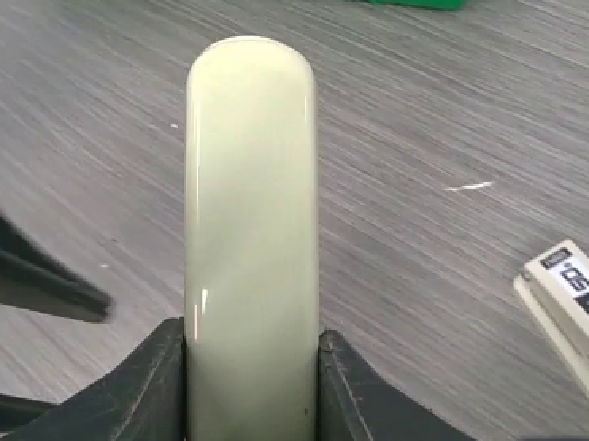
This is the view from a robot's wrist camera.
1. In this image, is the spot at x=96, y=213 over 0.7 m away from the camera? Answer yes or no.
No
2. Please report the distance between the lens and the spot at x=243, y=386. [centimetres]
12.1
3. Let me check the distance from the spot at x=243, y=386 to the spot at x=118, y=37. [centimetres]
38.7
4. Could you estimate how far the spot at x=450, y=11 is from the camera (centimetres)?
38.4
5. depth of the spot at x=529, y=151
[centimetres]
33.7
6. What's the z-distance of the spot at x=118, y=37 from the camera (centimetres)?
45.2
